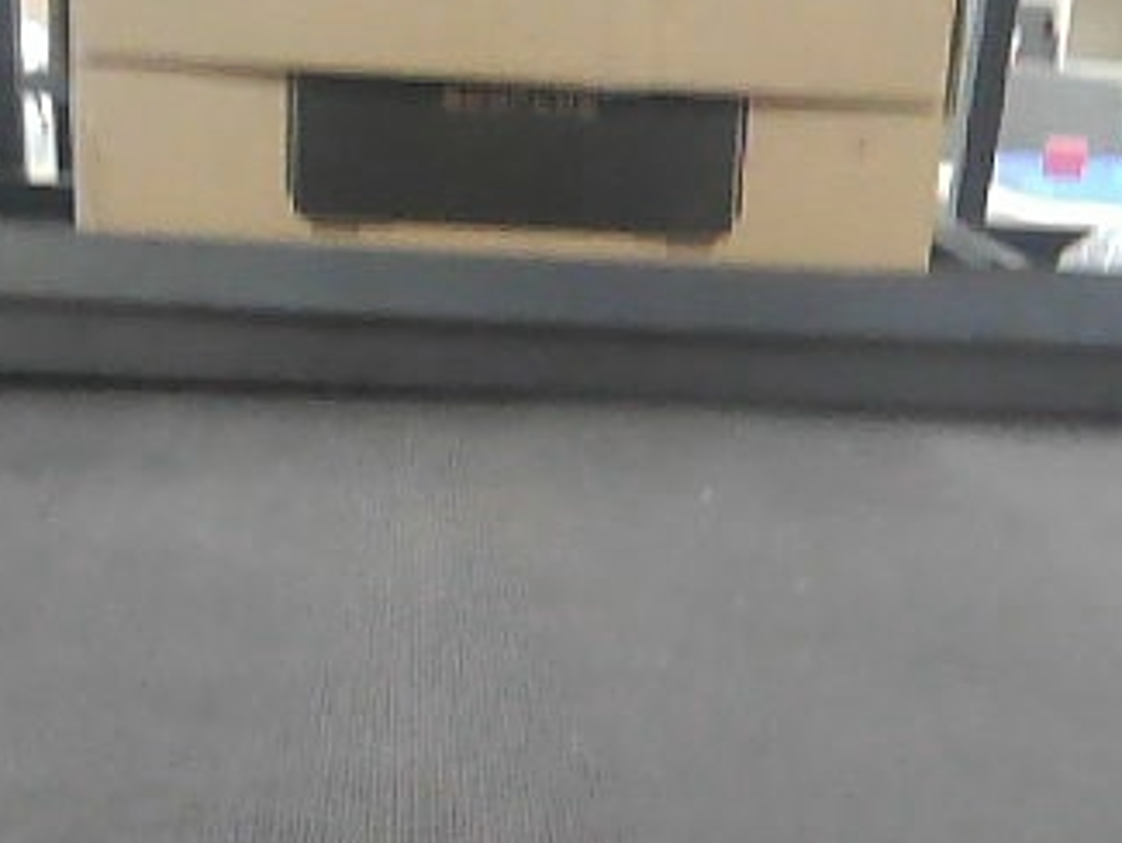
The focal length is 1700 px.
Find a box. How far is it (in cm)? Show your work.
Pixel: (609, 57)
Edge pixels: (77, 62), (947, 62)
Size in pixels = 947 - 77 = 870 px
Physical size ~ 44.7 cm
Depth = focal length * physical size / size in pixels = 1700 * 44.7 / 870 = 87.3 cm
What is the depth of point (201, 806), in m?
0.481
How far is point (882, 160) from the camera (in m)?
0.902
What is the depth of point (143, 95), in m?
0.870
